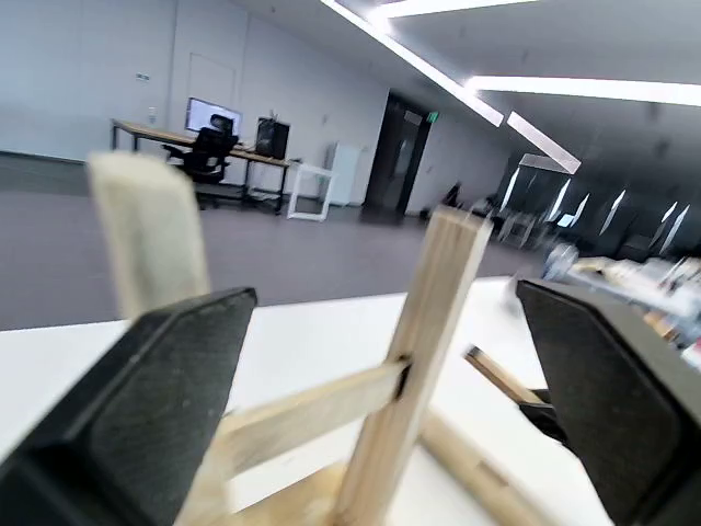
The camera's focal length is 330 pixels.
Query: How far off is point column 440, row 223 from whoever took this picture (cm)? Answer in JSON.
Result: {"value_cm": 17.7}
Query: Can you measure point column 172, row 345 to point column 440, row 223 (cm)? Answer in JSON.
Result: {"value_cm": 14.5}
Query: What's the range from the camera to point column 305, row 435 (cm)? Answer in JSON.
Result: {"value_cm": 15.4}
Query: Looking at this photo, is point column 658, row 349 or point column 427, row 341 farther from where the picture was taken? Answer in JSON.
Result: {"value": "point column 427, row 341"}
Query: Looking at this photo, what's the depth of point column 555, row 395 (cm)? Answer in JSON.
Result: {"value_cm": 8.0}
